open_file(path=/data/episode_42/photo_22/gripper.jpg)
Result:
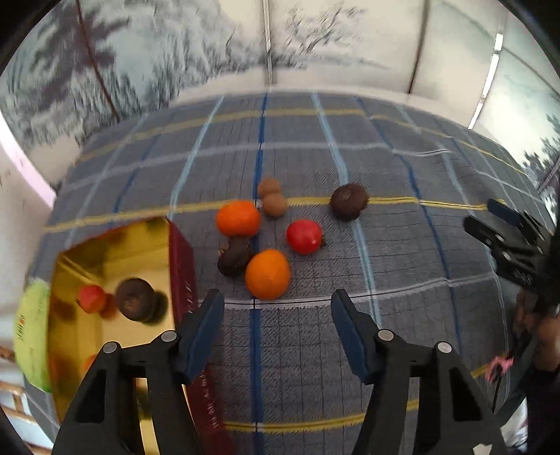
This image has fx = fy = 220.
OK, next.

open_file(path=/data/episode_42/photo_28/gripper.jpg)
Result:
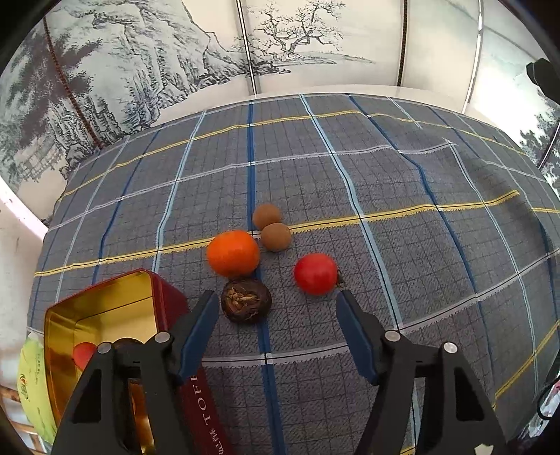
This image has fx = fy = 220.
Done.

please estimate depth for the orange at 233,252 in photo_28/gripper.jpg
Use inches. Depth: 5.9 in.
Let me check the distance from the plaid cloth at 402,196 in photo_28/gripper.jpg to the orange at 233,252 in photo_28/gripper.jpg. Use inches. It's about 7.4 in.
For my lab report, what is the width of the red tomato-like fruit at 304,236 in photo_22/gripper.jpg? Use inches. Around 1.3 in across.
